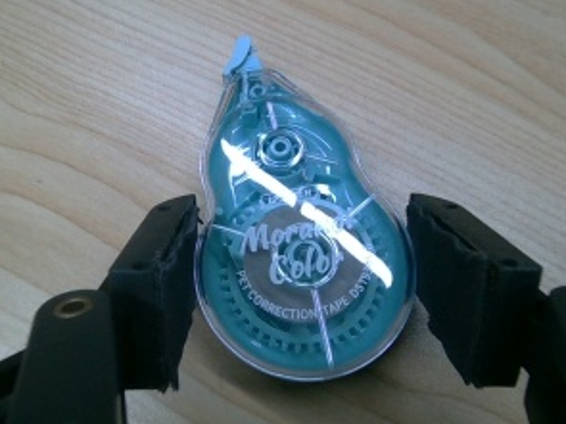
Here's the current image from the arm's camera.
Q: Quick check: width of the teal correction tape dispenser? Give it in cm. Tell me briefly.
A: Maybe 3.9cm.
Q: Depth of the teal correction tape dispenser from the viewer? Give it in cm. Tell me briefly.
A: Depth: 8.0cm.
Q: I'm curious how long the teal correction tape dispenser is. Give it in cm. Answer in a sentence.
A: I'd put the teal correction tape dispenser at 5.9cm.
